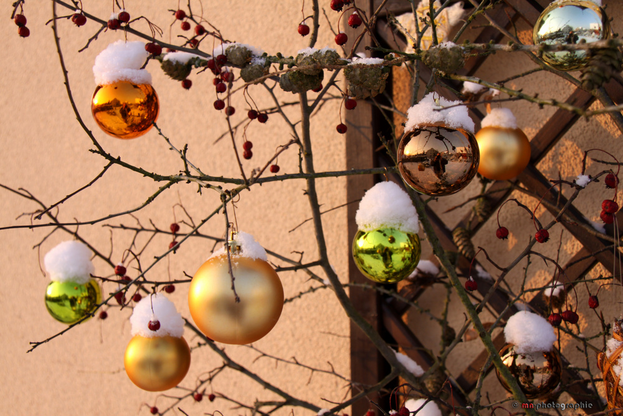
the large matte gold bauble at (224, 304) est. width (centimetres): 8
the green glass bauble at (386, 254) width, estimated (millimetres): 62
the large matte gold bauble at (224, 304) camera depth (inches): 20
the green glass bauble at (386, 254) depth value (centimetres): 58
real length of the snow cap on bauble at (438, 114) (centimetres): 5
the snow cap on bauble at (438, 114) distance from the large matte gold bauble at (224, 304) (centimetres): 23
